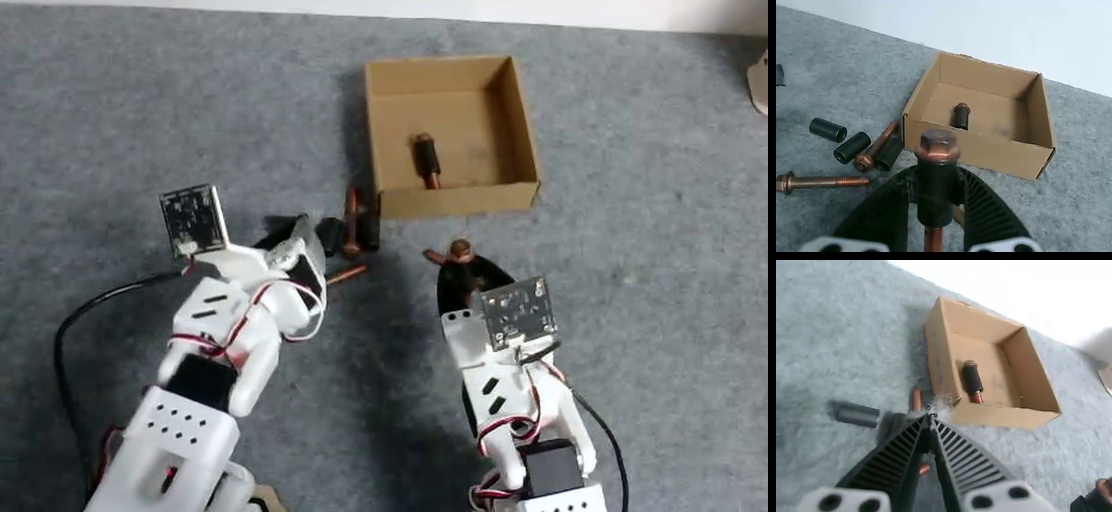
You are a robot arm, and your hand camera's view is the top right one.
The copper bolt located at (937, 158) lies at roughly ten centimetres from the camera.
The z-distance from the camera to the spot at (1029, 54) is forty-two centimetres.
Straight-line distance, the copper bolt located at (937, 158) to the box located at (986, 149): fifteen centimetres.
